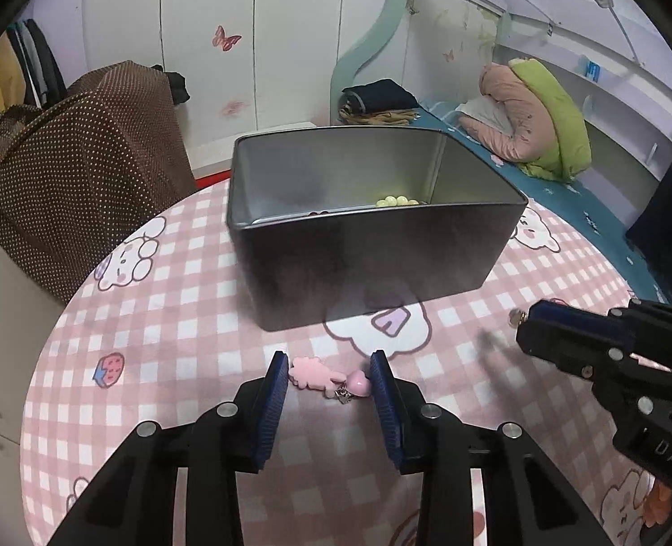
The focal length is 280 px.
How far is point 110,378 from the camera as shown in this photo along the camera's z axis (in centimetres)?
11.1

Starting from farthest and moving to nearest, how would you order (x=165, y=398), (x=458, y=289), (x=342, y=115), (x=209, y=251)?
1. (x=342, y=115)
2. (x=209, y=251)
3. (x=458, y=289)
4. (x=165, y=398)

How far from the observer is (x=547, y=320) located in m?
0.10

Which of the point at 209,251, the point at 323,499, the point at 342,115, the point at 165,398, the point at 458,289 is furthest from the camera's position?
the point at 342,115

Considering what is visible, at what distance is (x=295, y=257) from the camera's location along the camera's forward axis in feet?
0.34

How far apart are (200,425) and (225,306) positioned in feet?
0.30

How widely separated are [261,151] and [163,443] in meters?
0.16

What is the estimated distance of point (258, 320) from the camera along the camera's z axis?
0.14 metres

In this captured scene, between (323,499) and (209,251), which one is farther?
(209,251)

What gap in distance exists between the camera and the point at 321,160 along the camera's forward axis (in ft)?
0.56

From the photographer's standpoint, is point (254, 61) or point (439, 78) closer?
point (254, 61)

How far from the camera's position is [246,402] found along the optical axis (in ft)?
0.27

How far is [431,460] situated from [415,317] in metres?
0.10

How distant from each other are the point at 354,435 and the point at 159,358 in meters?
0.11

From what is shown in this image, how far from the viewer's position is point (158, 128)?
1.906 ft

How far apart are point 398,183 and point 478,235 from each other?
9.6 centimetres

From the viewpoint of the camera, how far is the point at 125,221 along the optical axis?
472 mm

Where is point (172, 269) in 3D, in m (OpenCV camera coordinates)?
(-0.112, -0.004, 0.167)

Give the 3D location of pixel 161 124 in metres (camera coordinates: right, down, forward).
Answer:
(-0.496, -0.437, 0.602)

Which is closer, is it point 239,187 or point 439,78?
point 239,187

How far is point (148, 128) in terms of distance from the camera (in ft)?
1.72

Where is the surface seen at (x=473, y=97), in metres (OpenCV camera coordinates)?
(0.938, -1.219, 1.461)

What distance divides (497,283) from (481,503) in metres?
0.14
